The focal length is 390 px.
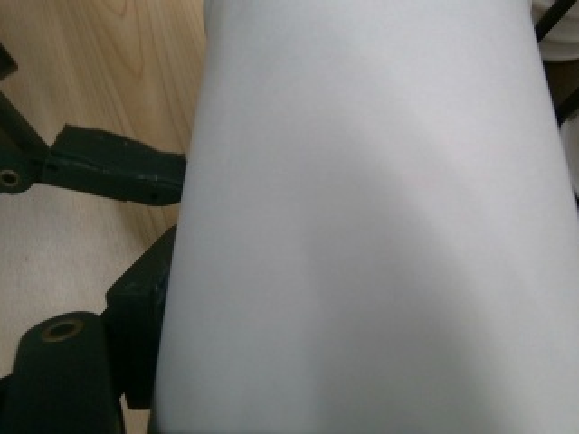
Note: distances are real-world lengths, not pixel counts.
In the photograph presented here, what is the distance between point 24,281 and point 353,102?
17.8cm

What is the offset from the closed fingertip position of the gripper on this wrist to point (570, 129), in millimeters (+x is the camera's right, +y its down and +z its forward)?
(109, -46, 56)

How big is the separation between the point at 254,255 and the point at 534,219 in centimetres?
4.6

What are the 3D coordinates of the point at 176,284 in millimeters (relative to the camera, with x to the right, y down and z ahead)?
(-20, 12, 72)

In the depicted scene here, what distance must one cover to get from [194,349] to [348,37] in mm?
57

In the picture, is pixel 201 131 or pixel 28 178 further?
pixel 28 178

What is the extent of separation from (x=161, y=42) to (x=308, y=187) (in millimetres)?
185

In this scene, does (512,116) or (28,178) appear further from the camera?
(28,178)

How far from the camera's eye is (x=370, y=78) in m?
0.064

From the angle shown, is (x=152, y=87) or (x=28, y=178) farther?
(x=152, y=87)

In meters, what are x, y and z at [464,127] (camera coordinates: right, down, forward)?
(0.029, -0.015, 0.062)

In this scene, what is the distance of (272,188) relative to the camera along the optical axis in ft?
0.209

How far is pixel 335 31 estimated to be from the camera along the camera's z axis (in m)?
0.067

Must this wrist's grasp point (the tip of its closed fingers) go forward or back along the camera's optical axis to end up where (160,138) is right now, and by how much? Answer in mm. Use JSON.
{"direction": "forward", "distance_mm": 84}

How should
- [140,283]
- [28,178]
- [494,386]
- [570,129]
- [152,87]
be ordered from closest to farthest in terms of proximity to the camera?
1. [494,386]
2. [140,283]
3. [28,178]
4. [570,129]
5. [152,87]

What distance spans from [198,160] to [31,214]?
0.149m

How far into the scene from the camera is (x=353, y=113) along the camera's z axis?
0.063m

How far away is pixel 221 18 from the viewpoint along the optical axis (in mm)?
84

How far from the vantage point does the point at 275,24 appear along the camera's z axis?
0.237ft

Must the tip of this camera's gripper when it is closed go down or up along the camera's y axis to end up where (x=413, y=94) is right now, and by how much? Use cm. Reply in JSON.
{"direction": "up", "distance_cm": 2.6}

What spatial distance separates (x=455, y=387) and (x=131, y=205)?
16.8 cm

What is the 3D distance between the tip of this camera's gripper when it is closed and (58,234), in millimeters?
142

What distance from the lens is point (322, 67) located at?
0.218ft

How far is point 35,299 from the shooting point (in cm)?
17.9

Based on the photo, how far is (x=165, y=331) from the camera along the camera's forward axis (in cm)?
7.1

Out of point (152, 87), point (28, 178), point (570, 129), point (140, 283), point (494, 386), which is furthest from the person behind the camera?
point (152, 87)

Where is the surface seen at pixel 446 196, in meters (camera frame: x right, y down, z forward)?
(0.024, -0.003, 0.058)
